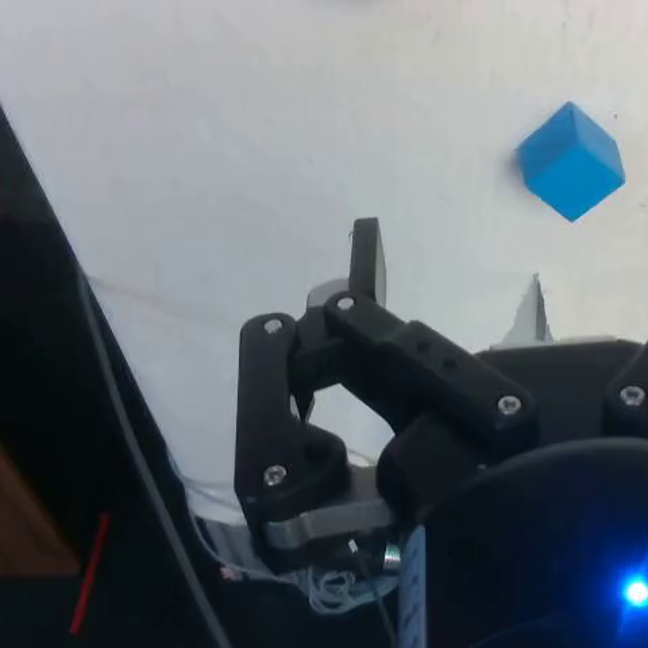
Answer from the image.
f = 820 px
Measured from the camera, the blue cube at (571,159) is 53.9cm away.
To fit around the blue cube at (571,159), the fingers should spread 6.8cm.
